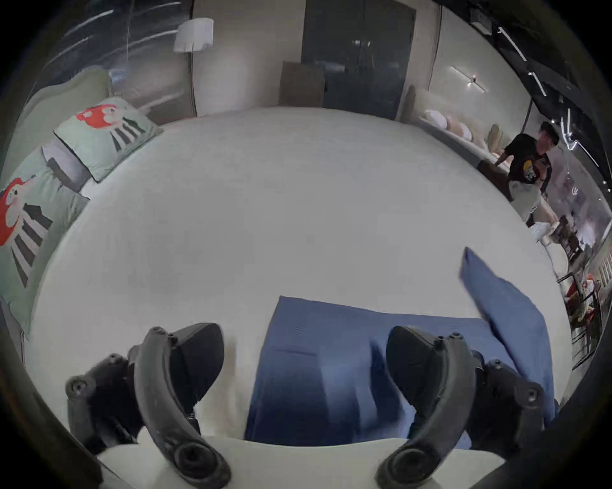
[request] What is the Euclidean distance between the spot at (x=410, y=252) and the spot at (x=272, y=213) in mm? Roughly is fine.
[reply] 171 millimetres
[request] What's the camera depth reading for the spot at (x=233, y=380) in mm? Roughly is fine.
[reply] 101 millimetres
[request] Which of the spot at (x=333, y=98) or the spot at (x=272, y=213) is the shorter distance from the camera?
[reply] The spot at (x=272, y=213)
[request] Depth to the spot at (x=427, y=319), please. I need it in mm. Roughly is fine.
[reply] 130 millimetres
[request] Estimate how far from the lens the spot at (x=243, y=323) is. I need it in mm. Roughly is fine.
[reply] 131 millimetres
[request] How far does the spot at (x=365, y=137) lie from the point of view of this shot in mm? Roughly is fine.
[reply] 464 millimetres
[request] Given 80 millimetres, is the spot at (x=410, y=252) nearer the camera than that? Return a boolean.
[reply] False
